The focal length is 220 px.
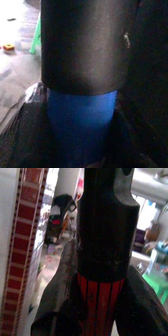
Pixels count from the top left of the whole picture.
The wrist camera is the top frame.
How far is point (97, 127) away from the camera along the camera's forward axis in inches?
2.72

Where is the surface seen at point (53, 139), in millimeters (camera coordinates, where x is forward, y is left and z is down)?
(68, 10, 17)

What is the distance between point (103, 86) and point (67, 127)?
1.7cm

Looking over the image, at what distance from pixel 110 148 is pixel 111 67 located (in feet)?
0.093

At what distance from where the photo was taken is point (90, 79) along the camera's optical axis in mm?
62

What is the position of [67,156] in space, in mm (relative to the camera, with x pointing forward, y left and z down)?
(72, 5, 24)

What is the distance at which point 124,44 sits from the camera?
0.214ft

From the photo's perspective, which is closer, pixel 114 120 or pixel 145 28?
pixel 114 120

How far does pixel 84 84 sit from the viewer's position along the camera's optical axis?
2.44 inches

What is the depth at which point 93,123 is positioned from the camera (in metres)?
0.068

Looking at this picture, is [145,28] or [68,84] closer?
[68,84]

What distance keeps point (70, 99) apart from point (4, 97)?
1248 millimetres

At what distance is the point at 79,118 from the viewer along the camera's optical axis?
66 mm

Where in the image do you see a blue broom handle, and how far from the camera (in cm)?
[80,126], 6.7 cm

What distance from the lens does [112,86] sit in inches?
2.60

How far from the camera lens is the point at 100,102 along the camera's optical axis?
0.214 feet

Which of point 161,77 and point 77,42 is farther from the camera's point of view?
point 161,77

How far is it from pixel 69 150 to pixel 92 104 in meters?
0.018
